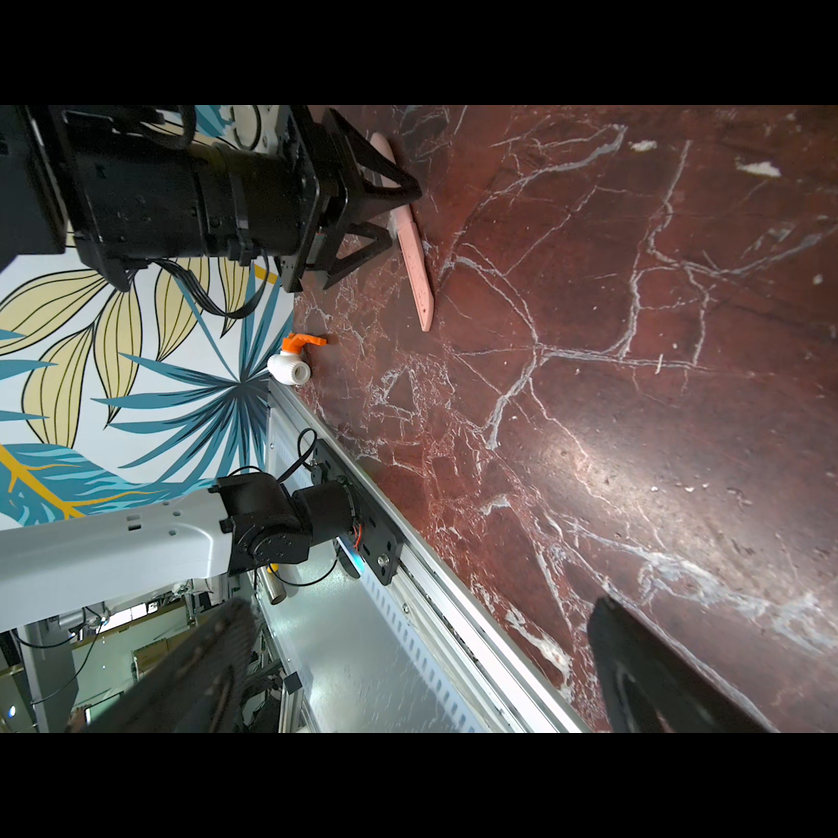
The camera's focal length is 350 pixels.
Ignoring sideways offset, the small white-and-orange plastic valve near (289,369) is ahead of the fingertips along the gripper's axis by 39.1 cm.
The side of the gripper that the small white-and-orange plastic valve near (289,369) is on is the left.
